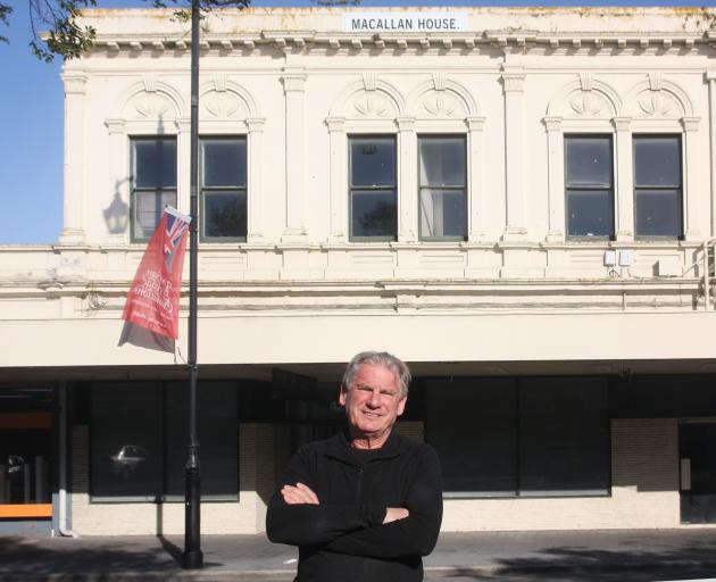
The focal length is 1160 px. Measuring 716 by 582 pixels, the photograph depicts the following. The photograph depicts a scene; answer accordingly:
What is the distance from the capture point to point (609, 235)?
69.8 feet

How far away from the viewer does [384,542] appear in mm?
4473

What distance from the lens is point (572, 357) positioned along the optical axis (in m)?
17.4

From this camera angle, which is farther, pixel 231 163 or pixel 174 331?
pixel 231 163

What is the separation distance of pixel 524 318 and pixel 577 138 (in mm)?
5377

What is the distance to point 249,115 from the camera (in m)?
21.3

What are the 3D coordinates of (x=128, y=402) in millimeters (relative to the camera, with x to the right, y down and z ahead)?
(-4209, 2057, 21391)

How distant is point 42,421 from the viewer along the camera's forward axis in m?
21.2

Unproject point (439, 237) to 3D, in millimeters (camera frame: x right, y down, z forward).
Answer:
(1480, -983, 21203)

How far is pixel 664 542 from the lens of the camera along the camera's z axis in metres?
19.2

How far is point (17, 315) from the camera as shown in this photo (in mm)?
21109

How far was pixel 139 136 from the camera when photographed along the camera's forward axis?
2150 centimetres

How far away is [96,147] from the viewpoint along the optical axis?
21.4 meters

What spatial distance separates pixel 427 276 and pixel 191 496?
657 cm

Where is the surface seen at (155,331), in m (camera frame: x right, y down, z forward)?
(-2.95, 0.59, 16.92)

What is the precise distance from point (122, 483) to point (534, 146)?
9.73 m

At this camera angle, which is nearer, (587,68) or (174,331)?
(174,331)

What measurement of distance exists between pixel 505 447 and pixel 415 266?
3.80 meters

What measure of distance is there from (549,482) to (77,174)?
10.3 m

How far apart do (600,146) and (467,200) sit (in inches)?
106

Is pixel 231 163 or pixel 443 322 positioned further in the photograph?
pixel 231 163
